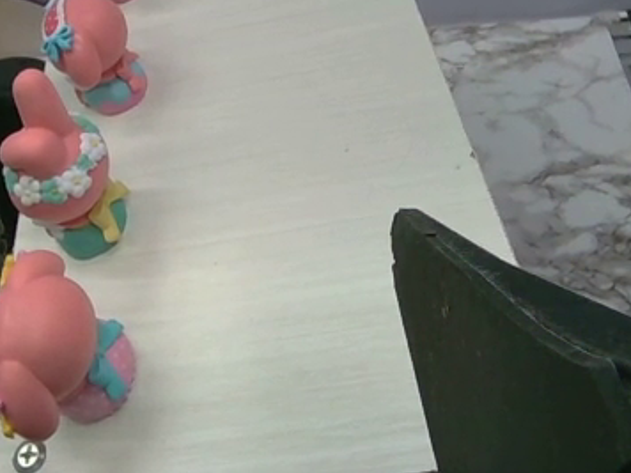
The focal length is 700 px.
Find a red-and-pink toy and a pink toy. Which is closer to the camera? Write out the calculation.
Red-and-pink toy: pixel (84, 25), depth: about 31.0 cm
Pink toy: pixel (57, 362), depth: about 20.9 cm
Comparison: 20.9 < 31.0
Closer to the camera: pink toy
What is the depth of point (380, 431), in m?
0.220
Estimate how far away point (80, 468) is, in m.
0.232
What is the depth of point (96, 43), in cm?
31.2
